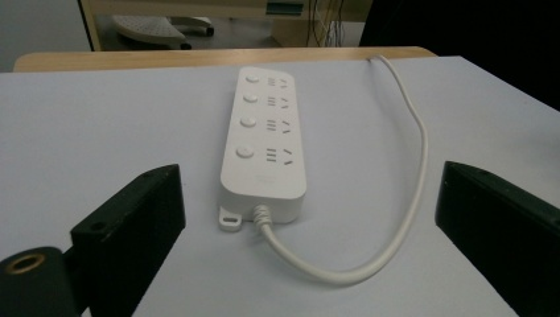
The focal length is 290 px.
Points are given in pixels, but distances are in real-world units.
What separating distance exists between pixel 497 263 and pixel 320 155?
234 mm

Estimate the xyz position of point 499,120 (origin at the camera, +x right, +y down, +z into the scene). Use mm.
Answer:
(344, -59, 445)

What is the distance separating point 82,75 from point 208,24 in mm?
1904

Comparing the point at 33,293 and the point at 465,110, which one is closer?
the point at 33,293

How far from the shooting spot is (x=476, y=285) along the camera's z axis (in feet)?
0.731

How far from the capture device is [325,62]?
48.1 centimetres

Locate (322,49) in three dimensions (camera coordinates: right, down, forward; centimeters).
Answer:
(8.6, -22.0, 57.6)

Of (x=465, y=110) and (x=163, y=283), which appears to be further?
(x=465, y=110)

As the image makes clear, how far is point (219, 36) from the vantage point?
2042 millimetres

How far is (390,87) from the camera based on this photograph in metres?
0.456

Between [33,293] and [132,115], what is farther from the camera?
[132,115]

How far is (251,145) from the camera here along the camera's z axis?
0.246 metres

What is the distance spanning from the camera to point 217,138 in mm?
293

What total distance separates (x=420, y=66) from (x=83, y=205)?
0.581 m

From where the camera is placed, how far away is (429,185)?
11.87 inches

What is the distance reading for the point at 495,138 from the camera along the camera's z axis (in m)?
0.401

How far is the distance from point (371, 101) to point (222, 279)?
32.5 cm

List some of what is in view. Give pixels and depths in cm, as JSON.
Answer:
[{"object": "power strip", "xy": [264, 141], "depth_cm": 25.4}]
